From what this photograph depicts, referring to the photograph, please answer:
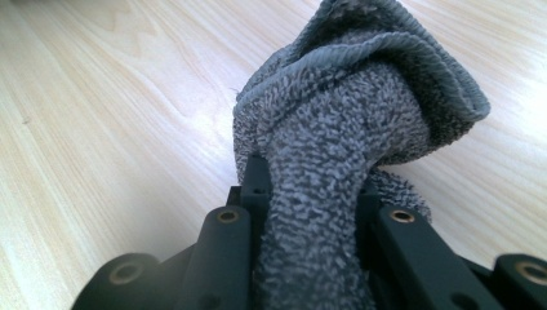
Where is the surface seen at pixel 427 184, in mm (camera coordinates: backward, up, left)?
(-156, -16, -86)

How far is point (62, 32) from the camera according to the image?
22.9 cm

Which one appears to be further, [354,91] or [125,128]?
[125,128]

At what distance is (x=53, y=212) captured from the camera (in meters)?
0.162

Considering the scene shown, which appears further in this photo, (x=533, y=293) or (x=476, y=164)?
(x=476, y=164)

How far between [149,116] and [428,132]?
16.5 cm

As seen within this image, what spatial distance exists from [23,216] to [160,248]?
3.42 inches

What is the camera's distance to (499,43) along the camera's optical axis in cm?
19.8

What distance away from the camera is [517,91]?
18.0 centimetres

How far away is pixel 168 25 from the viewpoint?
225mm

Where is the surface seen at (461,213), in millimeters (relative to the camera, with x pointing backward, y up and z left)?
(-148, -31, -100)

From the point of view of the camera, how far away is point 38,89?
0.668 ft

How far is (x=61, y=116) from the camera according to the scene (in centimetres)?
19.1

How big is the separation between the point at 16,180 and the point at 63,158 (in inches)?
1.16

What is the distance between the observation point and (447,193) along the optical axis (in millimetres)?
153

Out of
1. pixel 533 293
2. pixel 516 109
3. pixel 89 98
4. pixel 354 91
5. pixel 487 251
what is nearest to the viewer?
pixel 533 293

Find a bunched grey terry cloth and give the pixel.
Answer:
(348,123)
